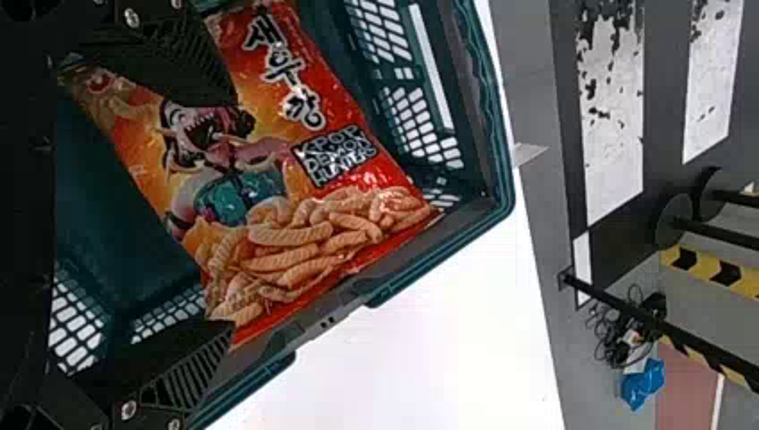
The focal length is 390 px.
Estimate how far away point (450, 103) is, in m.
0.26
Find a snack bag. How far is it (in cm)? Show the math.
Location: (272, 183)
Opposite edges: (157, 211), (345, 93)
Apparent span = √((345 - 157)² + (211 - 93)²) = 222 px
Actual span ≈ 14.8 cm
Depth = focal length · actual span / apparent span = 390 · 14.8 / 222 = 26.0 cm
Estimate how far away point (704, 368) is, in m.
3.06
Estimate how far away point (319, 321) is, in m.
0.23
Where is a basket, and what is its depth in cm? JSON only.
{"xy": [419, 81], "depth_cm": 28.6}
